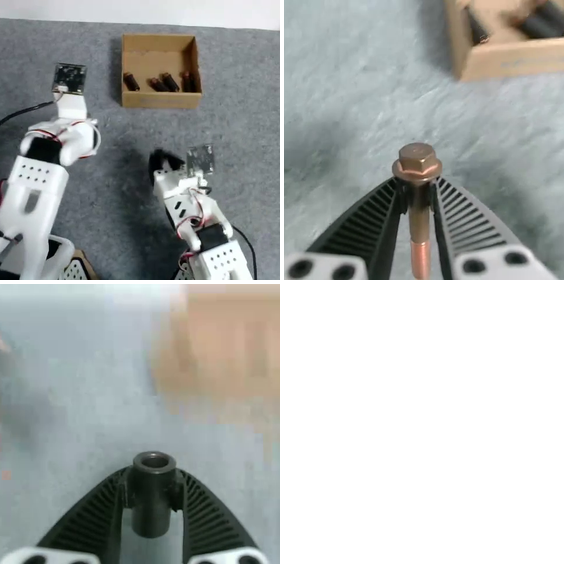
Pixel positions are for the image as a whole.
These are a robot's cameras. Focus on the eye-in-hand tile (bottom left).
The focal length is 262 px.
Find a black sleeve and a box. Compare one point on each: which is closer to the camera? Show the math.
Black sleeve: pixel (151, 500), depth ~ 11.3 cm
Box: pixel (243, 348), depth ~ 31.3 cm
Depths: 11.3 < 31.3
Closer to the camera: black sleeve
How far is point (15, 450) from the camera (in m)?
0.26
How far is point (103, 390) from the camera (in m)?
0.30
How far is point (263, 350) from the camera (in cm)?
30.5
